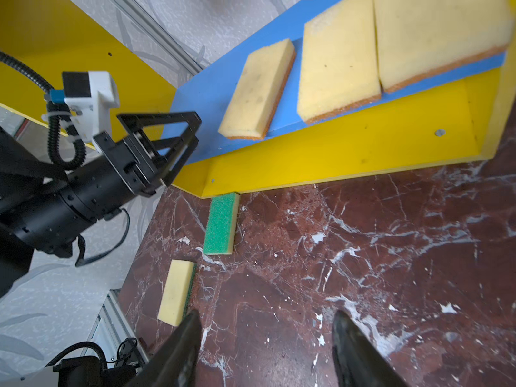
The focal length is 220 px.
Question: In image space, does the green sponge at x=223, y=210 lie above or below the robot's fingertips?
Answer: above

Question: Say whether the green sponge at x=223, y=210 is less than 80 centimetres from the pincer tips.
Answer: yes

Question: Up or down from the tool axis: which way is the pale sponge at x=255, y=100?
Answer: up

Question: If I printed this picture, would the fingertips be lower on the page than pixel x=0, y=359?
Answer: no

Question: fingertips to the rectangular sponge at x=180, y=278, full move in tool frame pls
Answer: left 17.2 centimetres, down 26.6 centimetres and forward 27.7 centimetres

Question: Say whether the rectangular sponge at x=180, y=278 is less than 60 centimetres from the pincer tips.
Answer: yes

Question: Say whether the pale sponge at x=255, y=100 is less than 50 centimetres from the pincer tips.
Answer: yes

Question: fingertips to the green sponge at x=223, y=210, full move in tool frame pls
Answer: left 7.9 centimetres, down 14.2 centimetres and forward 33.0 centimetres

